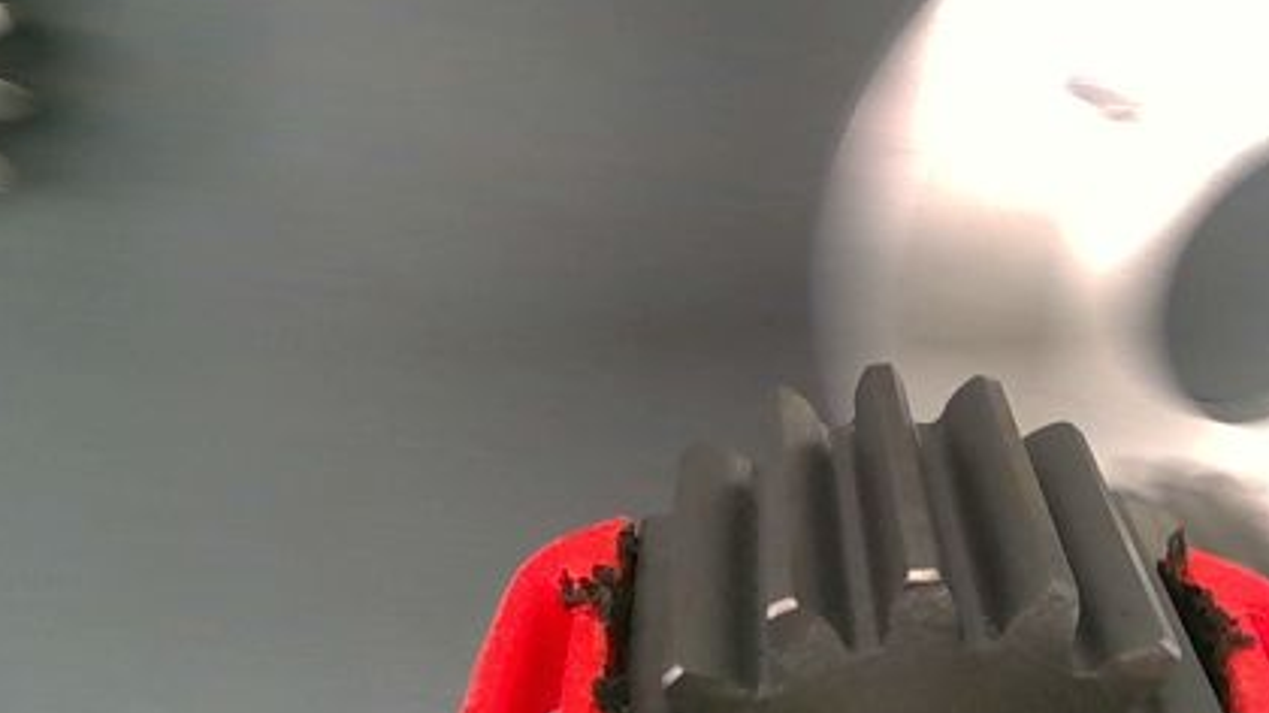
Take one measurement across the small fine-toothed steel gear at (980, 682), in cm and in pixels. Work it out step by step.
Real size ≈ 3.8 cm
Opposite edges: (629, 682), (1207, 682)
Size in the image = 1207 − 629 = 578 px
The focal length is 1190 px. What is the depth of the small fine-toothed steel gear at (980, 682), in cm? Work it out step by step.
Distance = focal length × real size / size in the image = 1190 × 3.8 / 578 = 7.8 cm
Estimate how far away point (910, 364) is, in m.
0.190
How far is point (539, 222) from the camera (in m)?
0.179
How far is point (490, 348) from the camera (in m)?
0.187
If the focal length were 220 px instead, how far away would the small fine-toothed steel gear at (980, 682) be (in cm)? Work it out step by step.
Distance = focal length × real size / size in the image = 220 × 3.8 / 578 = 1.4 cm
